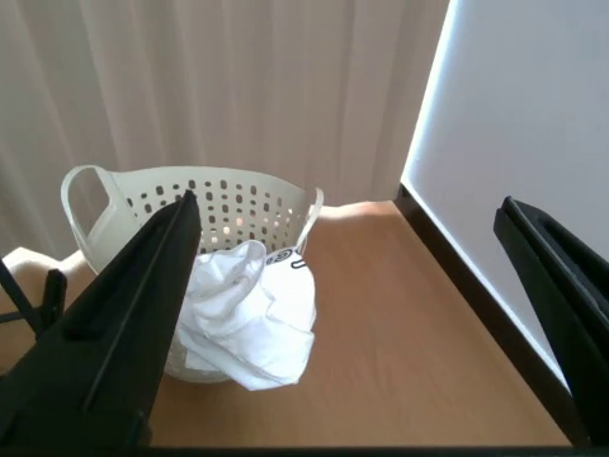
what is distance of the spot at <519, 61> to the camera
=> Roughly 83.7 centimetres
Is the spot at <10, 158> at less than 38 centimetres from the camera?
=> Nope
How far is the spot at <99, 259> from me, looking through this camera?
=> Roughly 75.4 centimetres
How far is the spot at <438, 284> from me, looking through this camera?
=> Roughly 115.0 centimetres
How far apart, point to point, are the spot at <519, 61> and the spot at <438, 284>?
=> Roughly 61.0 centimetres
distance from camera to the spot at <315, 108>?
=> Roughly 107.1 centimetres
